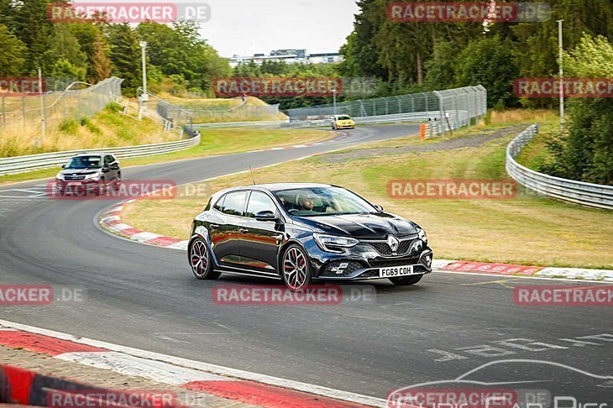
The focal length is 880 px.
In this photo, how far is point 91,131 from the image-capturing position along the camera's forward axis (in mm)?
53218

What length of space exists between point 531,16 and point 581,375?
7551 cm

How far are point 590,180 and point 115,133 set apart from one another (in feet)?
110

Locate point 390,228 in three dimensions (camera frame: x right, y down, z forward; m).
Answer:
(1.15, 0.34, 12.09)

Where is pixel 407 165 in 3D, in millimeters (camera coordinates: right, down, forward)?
(4723, -1783, 41013)

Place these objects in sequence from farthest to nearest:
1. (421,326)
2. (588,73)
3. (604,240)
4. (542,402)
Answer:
(588,73) → (604,240) → (421,326) → (542,402)

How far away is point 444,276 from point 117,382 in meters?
7.46

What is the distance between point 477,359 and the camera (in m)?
7.84

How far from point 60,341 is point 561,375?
508 centimetres

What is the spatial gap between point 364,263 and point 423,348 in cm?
328

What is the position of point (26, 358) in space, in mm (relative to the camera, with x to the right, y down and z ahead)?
(-2632, 1456, 8200)

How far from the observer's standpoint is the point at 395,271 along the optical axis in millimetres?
11830

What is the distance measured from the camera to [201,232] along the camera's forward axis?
1401cm

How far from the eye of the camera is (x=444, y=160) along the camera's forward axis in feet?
138

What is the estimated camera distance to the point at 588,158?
3181 centimetres

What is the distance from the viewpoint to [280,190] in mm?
13209

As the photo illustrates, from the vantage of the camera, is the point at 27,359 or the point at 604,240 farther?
the point at 604,240

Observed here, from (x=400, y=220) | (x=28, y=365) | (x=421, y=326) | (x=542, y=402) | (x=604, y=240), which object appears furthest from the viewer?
(x=604, y=240)

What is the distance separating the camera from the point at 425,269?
12.2 meters

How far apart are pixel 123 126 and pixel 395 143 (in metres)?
18.2

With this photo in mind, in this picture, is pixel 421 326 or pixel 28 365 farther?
pixel 421 326

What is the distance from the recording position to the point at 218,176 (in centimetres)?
3834

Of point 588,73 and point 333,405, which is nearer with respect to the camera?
point 333,405
